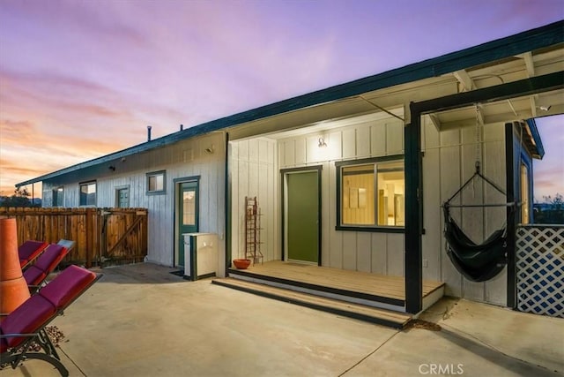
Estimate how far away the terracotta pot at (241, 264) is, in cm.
589.8
